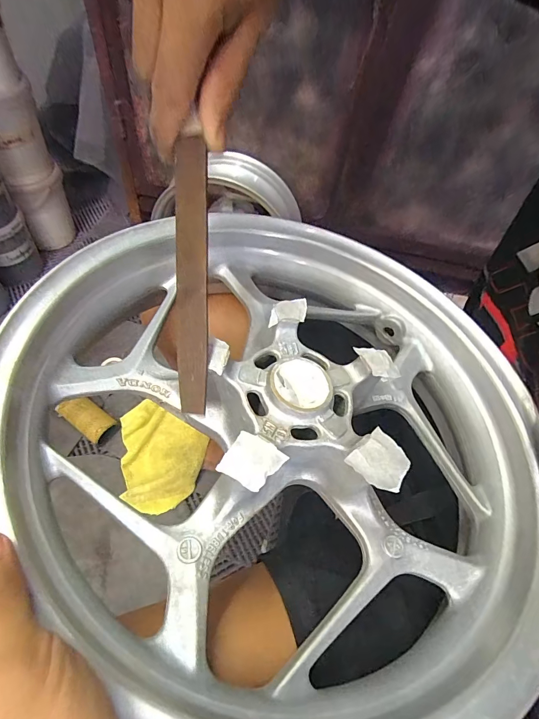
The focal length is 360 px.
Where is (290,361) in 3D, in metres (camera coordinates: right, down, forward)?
(0.013, 0.003, 0.247)

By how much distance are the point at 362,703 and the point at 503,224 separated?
1.046m

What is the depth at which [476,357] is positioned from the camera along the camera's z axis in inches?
13.03

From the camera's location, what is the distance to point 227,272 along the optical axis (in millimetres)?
351

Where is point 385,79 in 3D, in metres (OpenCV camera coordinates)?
(0.215, -0.532, 0.780)

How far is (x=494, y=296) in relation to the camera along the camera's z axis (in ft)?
1.058

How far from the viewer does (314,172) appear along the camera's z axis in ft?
3.153

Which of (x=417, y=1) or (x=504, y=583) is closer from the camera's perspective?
(x=504, y=583)

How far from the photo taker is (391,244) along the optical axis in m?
1.045

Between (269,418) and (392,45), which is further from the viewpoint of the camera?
(392,45)

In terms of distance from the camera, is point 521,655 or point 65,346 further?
point 65,346

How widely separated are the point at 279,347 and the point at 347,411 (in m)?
0.064

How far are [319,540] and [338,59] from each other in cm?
89.8

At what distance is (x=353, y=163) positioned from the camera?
0.920 meters

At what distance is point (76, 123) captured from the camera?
3.749 feet

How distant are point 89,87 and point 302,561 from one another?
1.325m

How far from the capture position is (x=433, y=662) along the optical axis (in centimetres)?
19.5

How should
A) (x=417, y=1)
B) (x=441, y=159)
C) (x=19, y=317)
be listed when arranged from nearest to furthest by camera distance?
(x=19, y=317)
(x=417, y=1)
(x=441, y=159)

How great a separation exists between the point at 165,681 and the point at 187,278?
0.209 metres

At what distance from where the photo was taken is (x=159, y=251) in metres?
0.315

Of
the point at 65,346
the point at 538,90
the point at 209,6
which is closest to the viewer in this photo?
the point at 209,6

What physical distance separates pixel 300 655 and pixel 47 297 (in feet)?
0.892

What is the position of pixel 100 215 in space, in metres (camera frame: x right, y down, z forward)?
(-0.617, -0.513, 1.314)
